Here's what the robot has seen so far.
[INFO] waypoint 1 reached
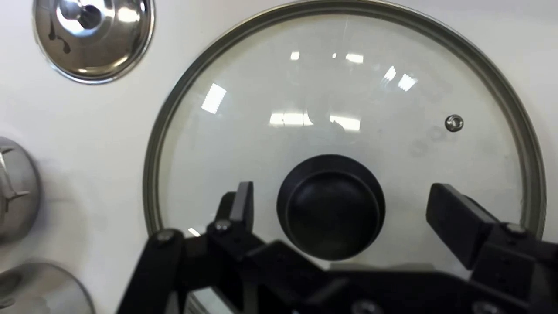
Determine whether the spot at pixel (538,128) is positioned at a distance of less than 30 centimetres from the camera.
Yep
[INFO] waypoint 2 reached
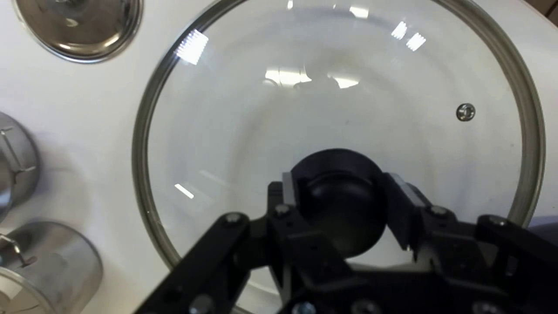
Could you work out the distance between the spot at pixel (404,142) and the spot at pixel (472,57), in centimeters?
Around 7.5 centimetres
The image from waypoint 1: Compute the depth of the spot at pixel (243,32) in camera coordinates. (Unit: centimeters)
Around 21.3 centimetres
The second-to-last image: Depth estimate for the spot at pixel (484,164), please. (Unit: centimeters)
Around 20.1 centimetres
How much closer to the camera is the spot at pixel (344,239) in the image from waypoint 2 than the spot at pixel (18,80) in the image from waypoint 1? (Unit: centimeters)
8.7 centimetres
